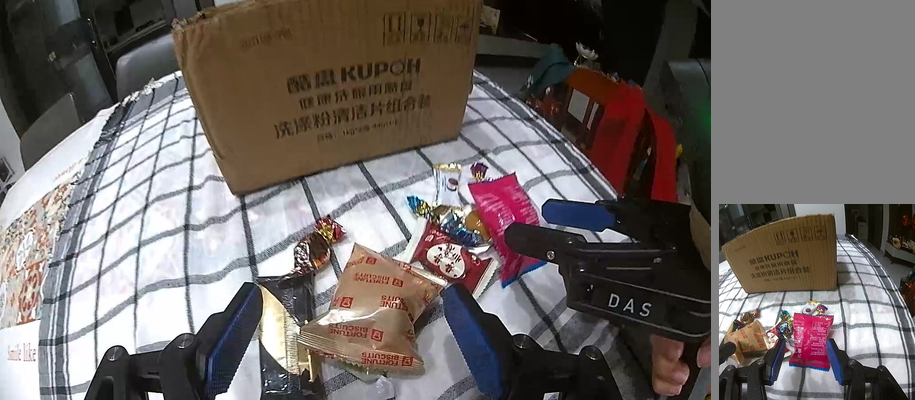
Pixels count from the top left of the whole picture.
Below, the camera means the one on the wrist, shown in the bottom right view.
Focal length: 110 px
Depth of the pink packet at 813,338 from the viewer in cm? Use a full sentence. The distance from the camera to the pink packet at 813,338 comes out to 12.9 cm.
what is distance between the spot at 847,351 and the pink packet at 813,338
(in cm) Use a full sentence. A string stretched from the spot at 847,351 to the pink packet at 813,338 would measure 5.6 cm.
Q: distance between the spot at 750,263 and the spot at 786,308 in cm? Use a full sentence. Measured in 3D, the distance from the spot at 750,263 to the spot at 786,308 is 12.0 cm.
